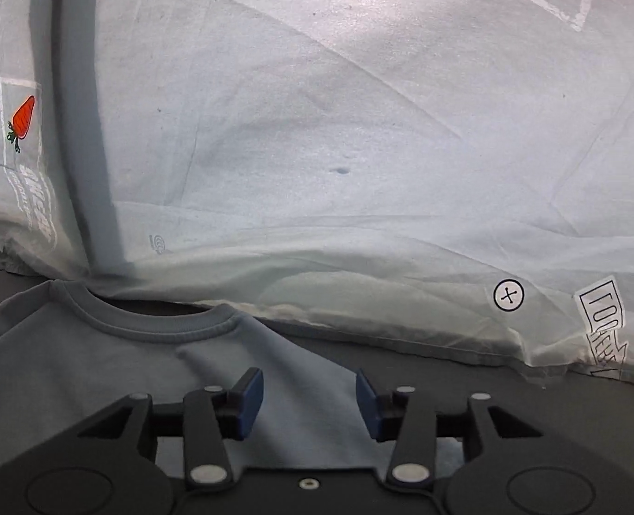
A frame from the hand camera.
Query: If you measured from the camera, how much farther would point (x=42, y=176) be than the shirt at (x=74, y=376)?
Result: The gap is 38 mm.
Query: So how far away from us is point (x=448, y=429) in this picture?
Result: About 78 mm.
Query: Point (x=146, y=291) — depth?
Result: Roughly 265 mm.
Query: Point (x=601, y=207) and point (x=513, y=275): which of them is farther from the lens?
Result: It would be point (x=513, y=275).
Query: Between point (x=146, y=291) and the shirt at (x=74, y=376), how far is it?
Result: Approximately 95 mm.
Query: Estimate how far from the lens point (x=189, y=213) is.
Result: Somewhere near 231 mm.
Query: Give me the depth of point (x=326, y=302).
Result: About 262 mm.
